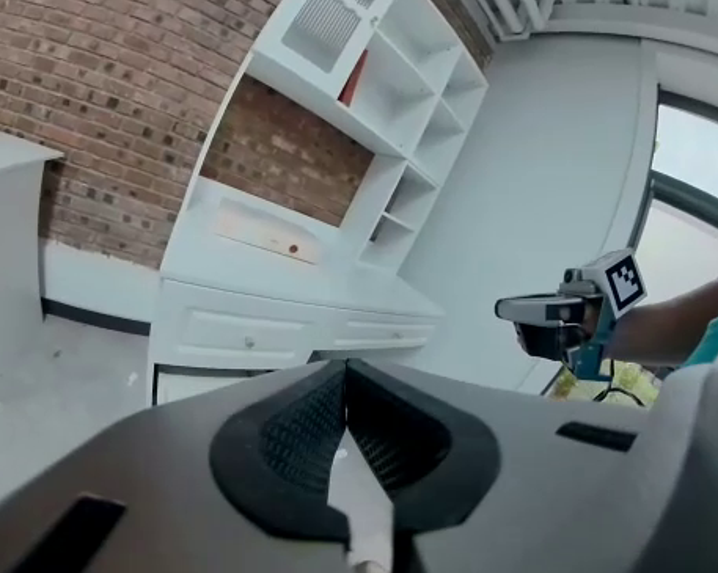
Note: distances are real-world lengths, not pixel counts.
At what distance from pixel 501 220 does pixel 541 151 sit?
45.8 cm

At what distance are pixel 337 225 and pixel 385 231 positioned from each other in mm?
285

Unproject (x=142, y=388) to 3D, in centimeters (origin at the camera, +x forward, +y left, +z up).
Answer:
(68.8, 83.0, -42.4)

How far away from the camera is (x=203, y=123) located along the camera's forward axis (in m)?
0.633

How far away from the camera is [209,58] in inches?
20.13

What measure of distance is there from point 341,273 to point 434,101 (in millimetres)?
873

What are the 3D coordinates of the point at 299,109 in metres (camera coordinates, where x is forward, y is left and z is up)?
(0.779, 0.237, 0.714)

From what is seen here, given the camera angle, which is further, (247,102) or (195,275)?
(247,102)

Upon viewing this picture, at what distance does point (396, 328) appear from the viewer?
0.775 meters

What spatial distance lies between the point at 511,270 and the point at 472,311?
29.7 cm

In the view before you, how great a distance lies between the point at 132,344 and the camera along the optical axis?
779mm

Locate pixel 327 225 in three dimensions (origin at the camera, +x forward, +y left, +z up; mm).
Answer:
(1137, 156, 304)

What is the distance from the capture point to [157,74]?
0.450 m

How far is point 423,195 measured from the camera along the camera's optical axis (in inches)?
45.61

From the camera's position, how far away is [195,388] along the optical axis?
1.713ft

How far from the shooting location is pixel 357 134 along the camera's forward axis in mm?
895

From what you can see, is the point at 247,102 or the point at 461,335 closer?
the point at 247,102

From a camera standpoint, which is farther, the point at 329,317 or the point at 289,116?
the point at 289,116

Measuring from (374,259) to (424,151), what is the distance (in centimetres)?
65.6

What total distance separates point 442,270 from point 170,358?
1308mm

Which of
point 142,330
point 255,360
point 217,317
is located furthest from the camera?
point 142,330

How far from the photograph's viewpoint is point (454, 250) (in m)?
1.303

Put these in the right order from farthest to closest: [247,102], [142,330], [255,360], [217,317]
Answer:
[142,330] → [247,102] → [255,360] → [217,317]
